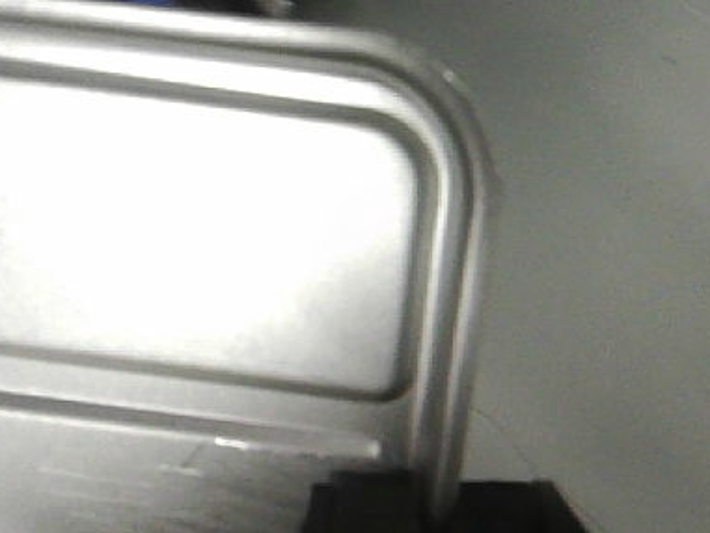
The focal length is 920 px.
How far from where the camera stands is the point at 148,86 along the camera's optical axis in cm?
11.4

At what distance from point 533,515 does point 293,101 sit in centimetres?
5.6

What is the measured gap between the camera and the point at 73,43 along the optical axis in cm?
11.3

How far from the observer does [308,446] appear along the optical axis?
0.12 m

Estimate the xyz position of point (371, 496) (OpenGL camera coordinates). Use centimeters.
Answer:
(0.2, -2.6, -10.2)

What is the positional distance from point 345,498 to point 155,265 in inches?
1.53

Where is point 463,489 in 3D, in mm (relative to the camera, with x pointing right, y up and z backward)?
(13, -27, -108)

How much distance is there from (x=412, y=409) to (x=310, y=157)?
34 millimetres

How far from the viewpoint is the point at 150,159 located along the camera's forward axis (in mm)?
116

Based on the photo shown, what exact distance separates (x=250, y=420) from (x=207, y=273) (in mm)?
20

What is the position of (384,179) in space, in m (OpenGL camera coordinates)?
(0.004, 0.011, -0.113)

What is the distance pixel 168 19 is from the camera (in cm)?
11.1

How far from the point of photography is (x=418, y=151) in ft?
0.36

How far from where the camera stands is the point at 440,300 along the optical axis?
0.372 ft

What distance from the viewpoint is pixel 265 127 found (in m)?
0.11

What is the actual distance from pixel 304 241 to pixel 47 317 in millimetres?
34

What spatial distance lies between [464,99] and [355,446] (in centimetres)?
4.5

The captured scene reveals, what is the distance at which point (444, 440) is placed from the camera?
0.367 ft
